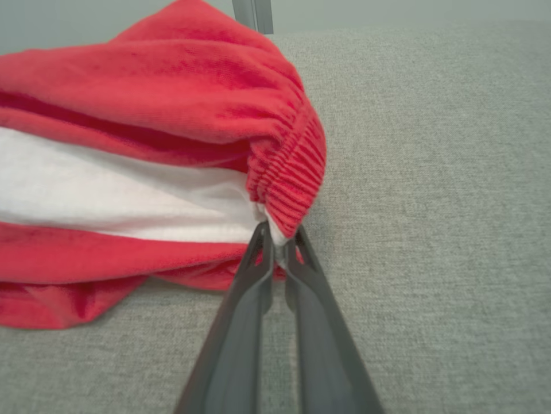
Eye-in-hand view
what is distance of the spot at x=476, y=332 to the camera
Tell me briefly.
Somewhere near 10.5 cm.
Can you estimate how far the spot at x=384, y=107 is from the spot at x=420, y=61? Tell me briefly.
It comes to 7.7 cm.
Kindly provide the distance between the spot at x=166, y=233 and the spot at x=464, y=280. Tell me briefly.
About 12.1 cm, straight-line.
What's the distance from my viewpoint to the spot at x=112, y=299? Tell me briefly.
The spot at x=112, y=299 sits about 11.6 cm away.
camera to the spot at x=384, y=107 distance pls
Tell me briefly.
It's roughly 18.9 cm from the lens.
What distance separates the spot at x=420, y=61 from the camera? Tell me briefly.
22.7 cm from the camera.
